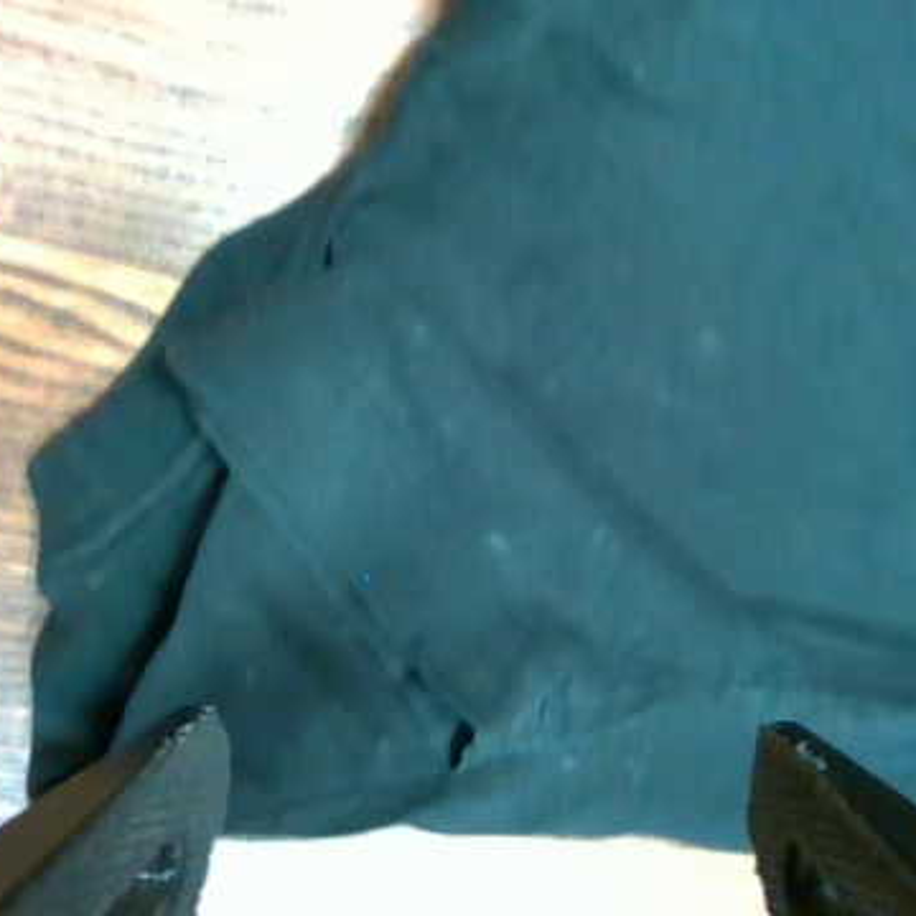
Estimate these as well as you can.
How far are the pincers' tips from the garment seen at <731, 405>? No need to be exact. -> 16 centimeters
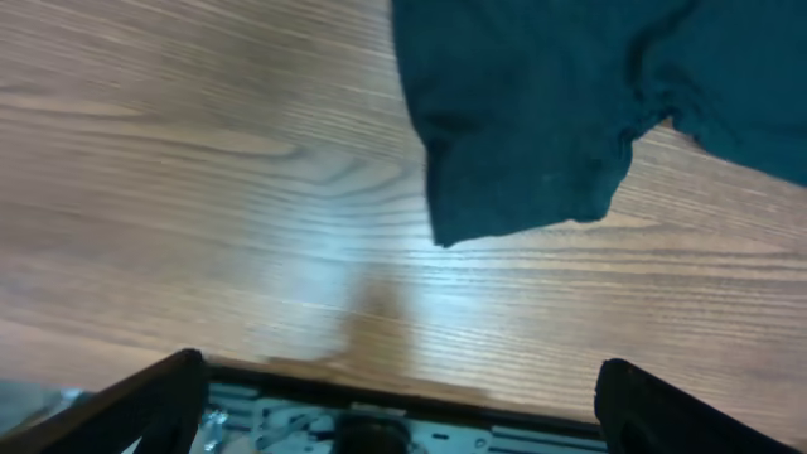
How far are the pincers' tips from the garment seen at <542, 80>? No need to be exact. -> 20 centimeters
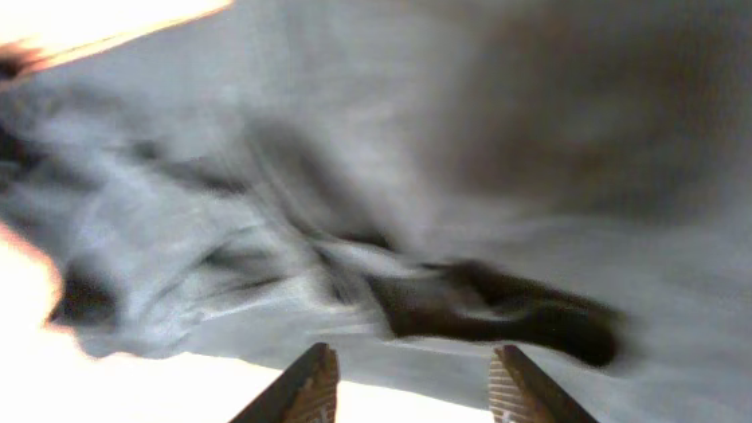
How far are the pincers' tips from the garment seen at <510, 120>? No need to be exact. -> 8 centimeters
